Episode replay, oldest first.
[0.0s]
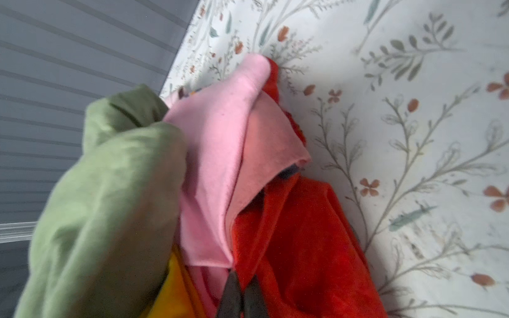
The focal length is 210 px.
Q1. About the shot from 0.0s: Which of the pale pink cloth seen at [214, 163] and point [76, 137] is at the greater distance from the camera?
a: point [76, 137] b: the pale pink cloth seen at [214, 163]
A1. a

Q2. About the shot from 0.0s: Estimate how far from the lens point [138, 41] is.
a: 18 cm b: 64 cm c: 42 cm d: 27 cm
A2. c

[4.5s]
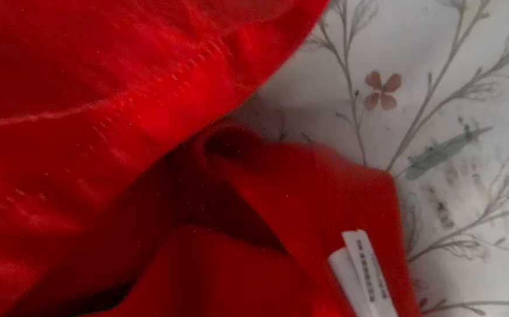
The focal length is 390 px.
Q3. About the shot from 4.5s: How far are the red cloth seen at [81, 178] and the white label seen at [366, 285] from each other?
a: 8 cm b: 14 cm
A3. a

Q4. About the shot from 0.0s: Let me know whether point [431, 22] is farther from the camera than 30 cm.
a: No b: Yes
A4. a

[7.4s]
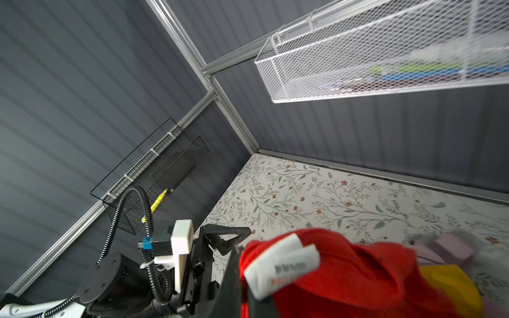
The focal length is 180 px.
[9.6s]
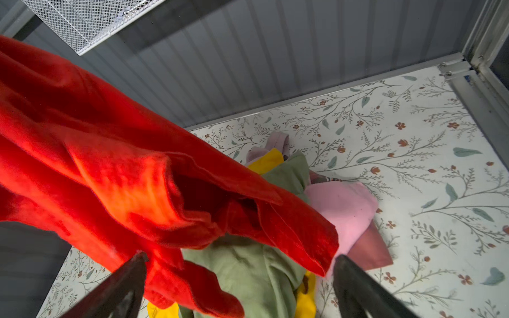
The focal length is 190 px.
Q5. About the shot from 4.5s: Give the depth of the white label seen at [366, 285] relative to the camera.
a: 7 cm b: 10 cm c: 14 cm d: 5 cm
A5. b

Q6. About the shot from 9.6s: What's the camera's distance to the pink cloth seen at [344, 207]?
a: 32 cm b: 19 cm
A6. a

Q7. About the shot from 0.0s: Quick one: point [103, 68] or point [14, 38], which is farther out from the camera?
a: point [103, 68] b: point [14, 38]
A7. a

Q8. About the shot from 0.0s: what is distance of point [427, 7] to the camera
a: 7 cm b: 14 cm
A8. b

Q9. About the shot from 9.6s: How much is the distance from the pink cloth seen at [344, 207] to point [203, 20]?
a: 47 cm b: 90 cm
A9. a

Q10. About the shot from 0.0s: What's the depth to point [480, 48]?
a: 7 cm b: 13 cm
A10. b

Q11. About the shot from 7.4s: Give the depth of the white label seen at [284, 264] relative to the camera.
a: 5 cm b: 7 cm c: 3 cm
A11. b

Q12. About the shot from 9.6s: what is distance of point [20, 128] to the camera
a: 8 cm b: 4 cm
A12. a

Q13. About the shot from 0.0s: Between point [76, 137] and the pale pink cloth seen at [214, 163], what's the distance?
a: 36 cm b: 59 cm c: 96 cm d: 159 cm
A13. b

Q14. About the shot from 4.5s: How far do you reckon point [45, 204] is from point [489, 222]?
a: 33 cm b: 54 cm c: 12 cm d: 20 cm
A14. c

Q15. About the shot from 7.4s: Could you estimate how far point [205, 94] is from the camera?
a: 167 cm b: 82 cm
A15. b

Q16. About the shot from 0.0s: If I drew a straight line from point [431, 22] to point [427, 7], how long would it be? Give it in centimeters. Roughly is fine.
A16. 1 cm

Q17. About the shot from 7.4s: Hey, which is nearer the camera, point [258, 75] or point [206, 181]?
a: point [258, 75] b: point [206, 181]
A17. a

